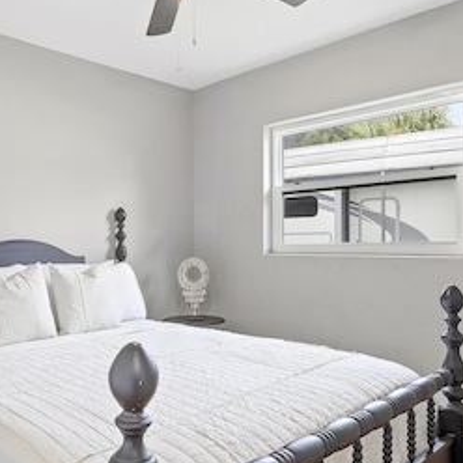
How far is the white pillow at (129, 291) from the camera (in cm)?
339.1
